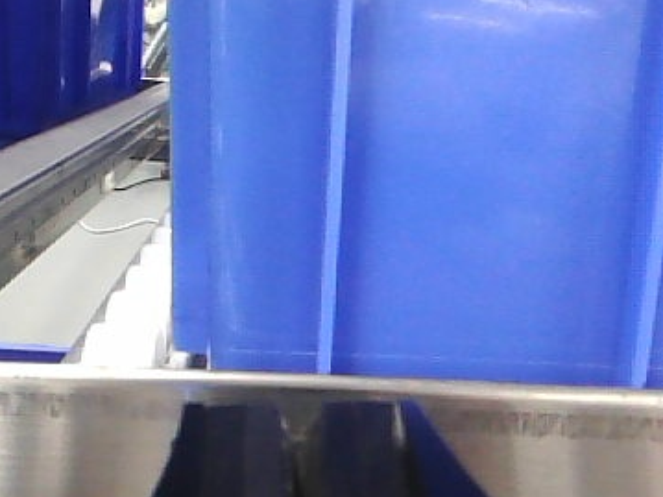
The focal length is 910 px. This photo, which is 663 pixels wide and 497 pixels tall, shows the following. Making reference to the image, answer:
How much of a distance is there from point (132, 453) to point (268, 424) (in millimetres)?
122

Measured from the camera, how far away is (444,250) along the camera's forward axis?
0.217 m

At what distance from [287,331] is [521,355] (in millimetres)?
58

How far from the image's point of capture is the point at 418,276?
0.220 meters

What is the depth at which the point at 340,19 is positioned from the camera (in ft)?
0.640

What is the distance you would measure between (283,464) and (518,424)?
13.7 centimetres

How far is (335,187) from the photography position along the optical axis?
206 millimetres

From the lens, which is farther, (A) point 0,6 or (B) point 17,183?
(A) point 0,6

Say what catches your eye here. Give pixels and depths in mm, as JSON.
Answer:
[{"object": "tall blue bin", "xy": [495, 82], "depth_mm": 204}]

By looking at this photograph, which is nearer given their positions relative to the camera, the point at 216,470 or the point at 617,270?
the point at 216,470

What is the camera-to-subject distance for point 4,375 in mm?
203

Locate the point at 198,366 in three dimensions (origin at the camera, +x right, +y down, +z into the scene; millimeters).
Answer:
(-35, 32, 242)

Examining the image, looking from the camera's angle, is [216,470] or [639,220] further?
[639,220]

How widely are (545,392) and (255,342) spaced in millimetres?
71

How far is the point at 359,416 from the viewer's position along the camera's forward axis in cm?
10.7

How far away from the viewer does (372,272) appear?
0.720 ft

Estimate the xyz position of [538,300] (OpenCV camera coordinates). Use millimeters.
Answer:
(50, 13, 224)

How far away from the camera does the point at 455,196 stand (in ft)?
0.693
